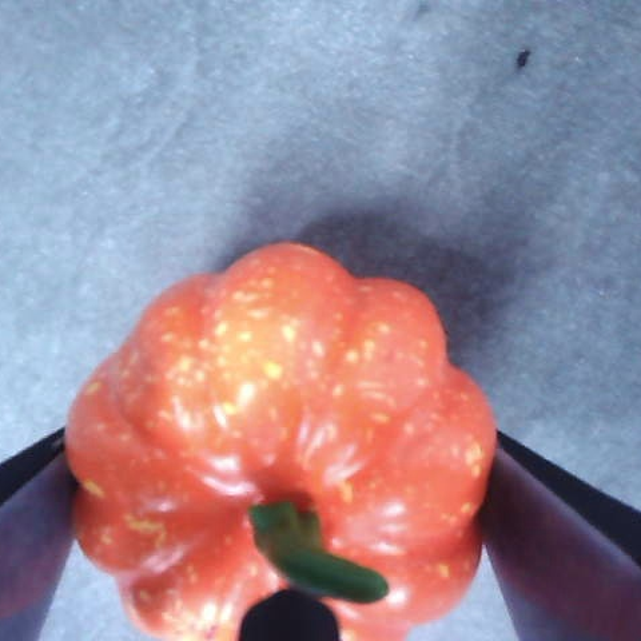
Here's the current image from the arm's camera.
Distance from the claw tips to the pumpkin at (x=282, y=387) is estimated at 4.3 centimetres.
